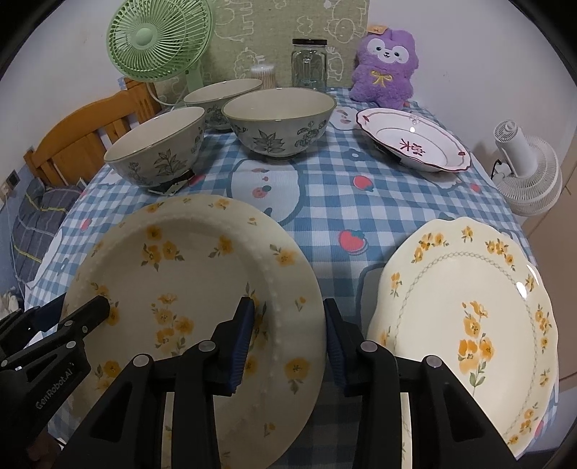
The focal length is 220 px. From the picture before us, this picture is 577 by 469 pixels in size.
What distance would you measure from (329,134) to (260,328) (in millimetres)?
279

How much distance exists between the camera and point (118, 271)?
141 millimetres

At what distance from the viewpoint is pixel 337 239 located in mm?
180

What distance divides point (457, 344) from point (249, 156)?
0.945ft

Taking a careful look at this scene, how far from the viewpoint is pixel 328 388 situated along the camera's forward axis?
4.59 inches

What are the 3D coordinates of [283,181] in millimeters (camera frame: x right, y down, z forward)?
(-4, -69, 224)

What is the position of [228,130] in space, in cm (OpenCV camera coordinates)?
(-9.4, -18.9, 31.2)

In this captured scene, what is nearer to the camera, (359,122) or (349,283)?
(349,283)

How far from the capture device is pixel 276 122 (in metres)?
0.17

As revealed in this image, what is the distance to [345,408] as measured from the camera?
10.8 centimetres

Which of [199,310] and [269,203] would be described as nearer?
[199,310]

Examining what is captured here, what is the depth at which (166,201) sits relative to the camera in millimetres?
158

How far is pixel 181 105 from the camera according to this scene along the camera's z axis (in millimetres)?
384

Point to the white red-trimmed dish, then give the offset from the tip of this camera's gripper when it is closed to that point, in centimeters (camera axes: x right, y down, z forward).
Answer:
(415, 143), offset (19.7, -19.8, 14.3)

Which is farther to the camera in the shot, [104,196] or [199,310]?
[104,196]

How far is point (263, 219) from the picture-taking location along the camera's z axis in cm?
14.4

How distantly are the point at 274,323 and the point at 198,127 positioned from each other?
19.4 cm

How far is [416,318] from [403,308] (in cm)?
1.5
